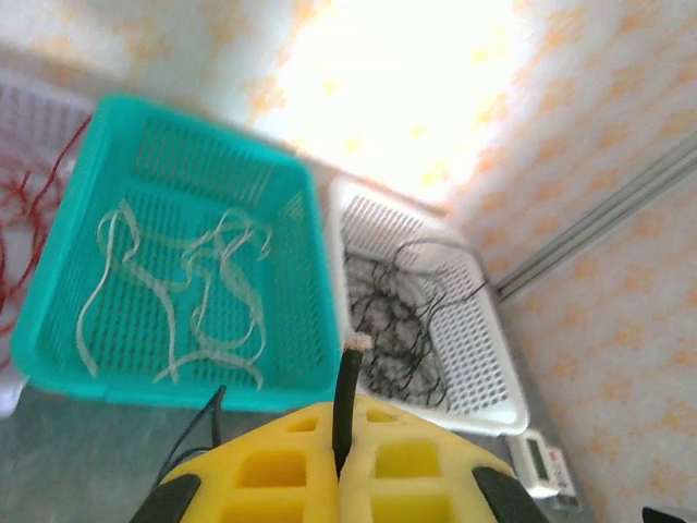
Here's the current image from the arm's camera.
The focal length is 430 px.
Q: In the real world, how wide is the teal basket located at (180, 169)? In m, please. A rough figure will do.
A: Somewhere near 0.26 metres.
Q: How far away from the viewer does the white basket located at (368, 223) sit? In m, please. A rough figure will do.
A: That's 0.67 metres.
